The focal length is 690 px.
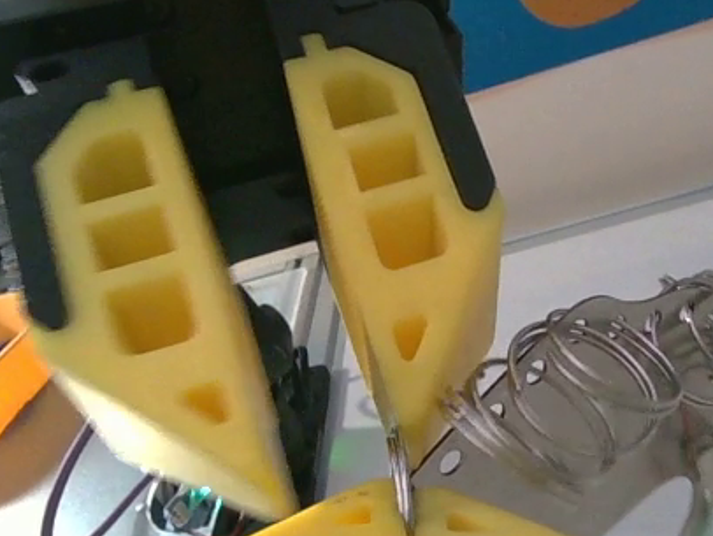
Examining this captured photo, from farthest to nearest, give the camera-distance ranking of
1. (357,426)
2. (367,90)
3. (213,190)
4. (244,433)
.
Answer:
(357,426) > (213,190) > (367,90) > (244,433)

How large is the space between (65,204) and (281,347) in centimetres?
36.8

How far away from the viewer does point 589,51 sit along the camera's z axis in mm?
648

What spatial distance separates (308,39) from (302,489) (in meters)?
0.422

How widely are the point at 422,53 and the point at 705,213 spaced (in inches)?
22.41

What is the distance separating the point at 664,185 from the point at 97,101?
0.717m

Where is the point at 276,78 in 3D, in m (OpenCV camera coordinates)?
(-0.015, -0.037, 0.135)

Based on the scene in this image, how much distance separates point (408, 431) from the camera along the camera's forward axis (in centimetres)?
8.9

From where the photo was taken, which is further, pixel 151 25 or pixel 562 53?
pixel 562 53

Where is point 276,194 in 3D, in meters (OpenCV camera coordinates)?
(-0.017, -0.016, 0.153)

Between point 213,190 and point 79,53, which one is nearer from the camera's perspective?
point 79,53

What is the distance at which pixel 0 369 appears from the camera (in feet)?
2.261

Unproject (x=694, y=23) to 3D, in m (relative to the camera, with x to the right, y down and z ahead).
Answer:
(0.319, -0.231, 0.627)

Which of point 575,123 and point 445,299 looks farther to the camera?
point 575,123

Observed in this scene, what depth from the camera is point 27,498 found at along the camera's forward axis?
606mm

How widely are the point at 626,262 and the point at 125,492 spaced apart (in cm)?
45.4

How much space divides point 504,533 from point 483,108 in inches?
25.55

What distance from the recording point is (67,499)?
582mm

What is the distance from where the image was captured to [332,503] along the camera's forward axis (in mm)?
84

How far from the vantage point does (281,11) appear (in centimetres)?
11.6

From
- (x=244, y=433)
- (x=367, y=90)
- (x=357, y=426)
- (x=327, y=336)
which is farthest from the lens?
(x=327, y=336)

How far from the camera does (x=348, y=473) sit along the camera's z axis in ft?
1.615

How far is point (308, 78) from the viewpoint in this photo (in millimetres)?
109
